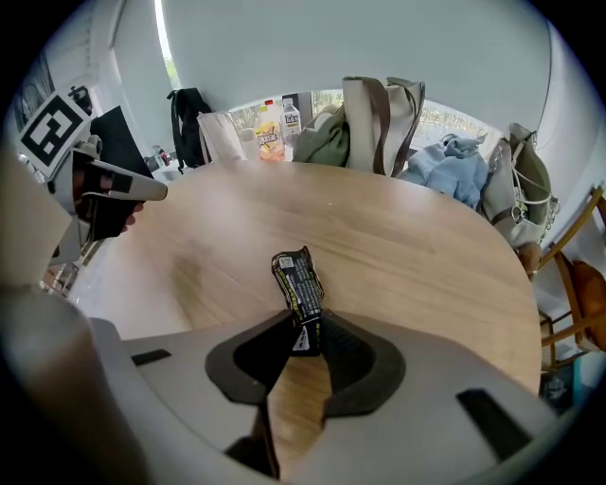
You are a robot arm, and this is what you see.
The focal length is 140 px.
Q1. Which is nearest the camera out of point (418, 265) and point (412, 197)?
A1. Point (418, 265).

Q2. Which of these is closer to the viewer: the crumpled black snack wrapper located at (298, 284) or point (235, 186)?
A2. The crumpled black snack wrapper located at (298, 284).

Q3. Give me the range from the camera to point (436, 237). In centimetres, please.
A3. Approx. 14.2cm.

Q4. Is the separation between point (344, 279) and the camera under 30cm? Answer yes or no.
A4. Yes.

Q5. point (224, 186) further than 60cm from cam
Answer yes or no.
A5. No.

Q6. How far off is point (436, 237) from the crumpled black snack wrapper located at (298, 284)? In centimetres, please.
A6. Approx. 17.6cm.

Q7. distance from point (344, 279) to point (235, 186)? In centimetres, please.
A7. Approx. 28.0cm.

